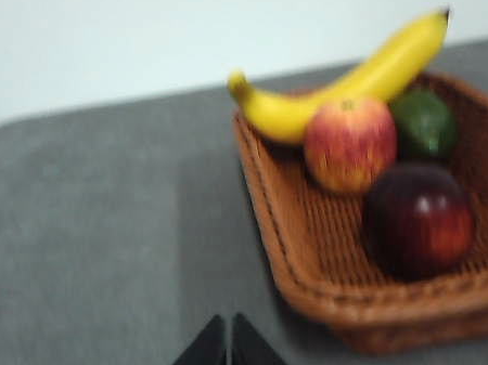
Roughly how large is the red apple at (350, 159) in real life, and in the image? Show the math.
Actual span ~ 6.9 cm
Opposite edges: (350, 100), (350, 193)
Apparent span = 193 - 100 = 93 px
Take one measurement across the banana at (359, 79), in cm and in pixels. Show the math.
Actual span ~ 16.7 cm
Opposite edges: (244, 114), (432, 58)
Apparent span = sqrt((432 - 244)**2 + (114 - 58)**2) = 196 px
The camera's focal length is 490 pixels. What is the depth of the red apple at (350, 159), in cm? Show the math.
Distance from the camera = focal length * actual span / apparent span = 490 * 6.9 / 93 = 36.4 cm
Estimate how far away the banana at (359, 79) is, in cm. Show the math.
Distance from the camera = focal length * actual span / apparent span = 490 * 16.7 / 196 = 41.8 cm
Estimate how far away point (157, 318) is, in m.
0.309
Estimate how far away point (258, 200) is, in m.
0.291
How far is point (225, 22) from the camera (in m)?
0.677
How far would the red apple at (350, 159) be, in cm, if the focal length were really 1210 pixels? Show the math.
Distance from the camera = focal length * actual span / apparent span = 1210 * 6.9 / 93 = 89.8 cm
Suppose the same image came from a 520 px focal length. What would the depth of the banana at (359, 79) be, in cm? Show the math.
Distance from the camera = focal length * actual span / apparent span = 520 * 16.7 / 196 = 44.3 cm
